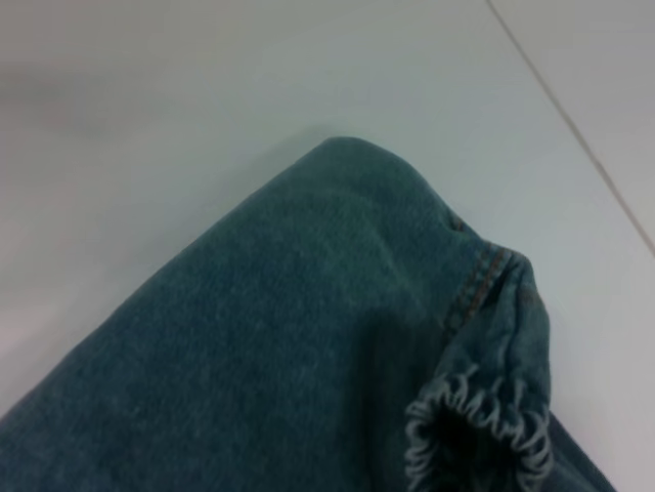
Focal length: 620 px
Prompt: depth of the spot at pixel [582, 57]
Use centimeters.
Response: 39.2 centimeters

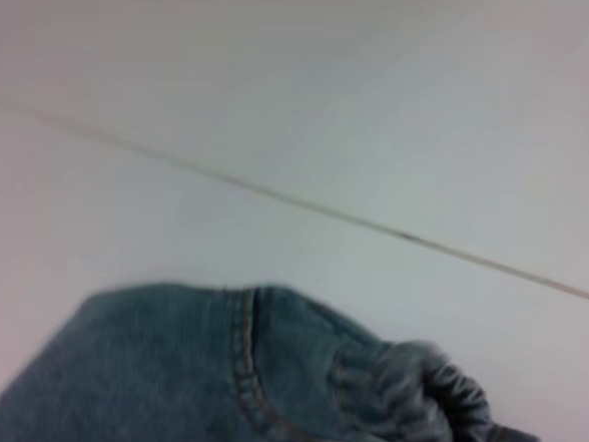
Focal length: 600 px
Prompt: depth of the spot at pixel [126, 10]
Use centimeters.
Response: 69.7 centimeters

